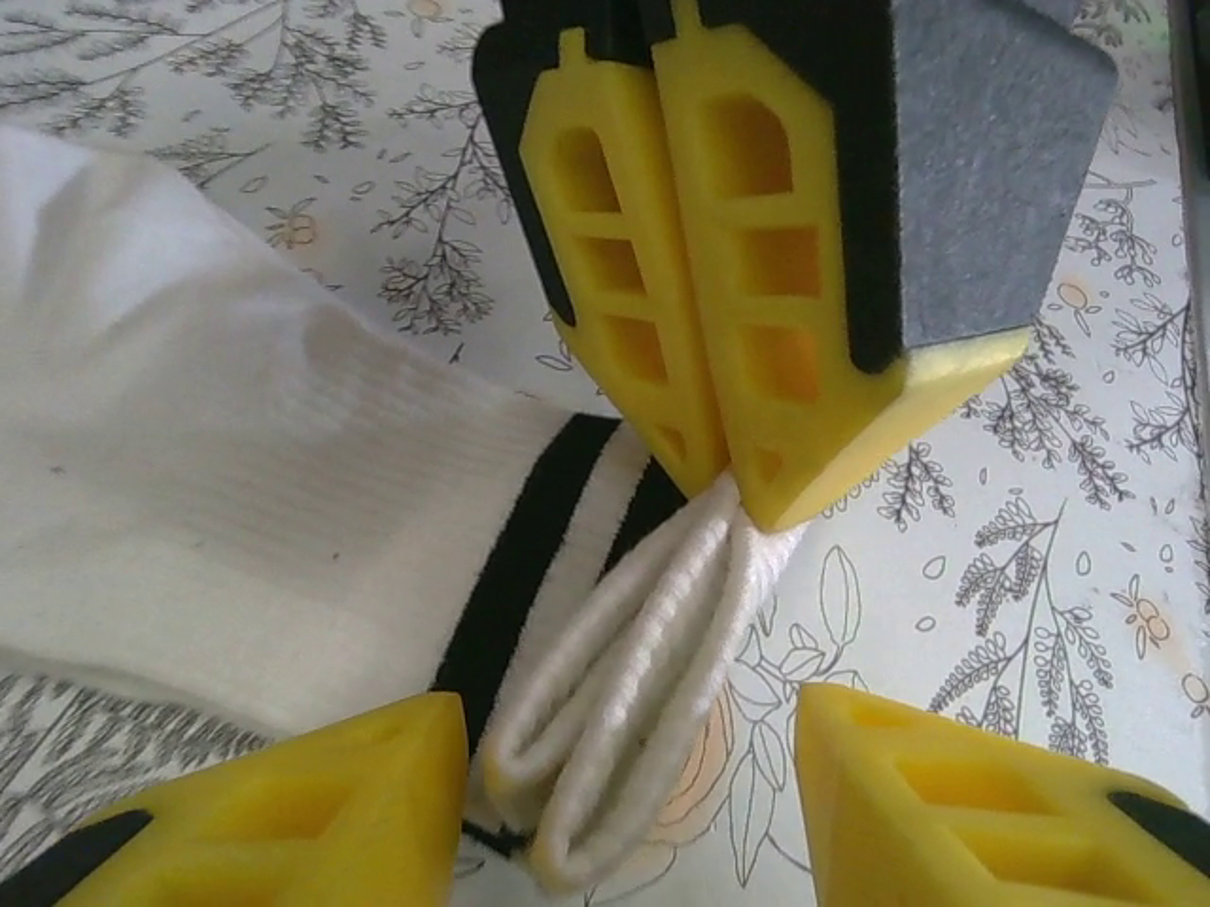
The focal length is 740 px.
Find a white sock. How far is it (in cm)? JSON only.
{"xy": [284, 520], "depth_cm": 12.9}
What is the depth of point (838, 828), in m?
0.08
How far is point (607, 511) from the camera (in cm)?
12.7
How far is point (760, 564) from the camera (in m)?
0.10
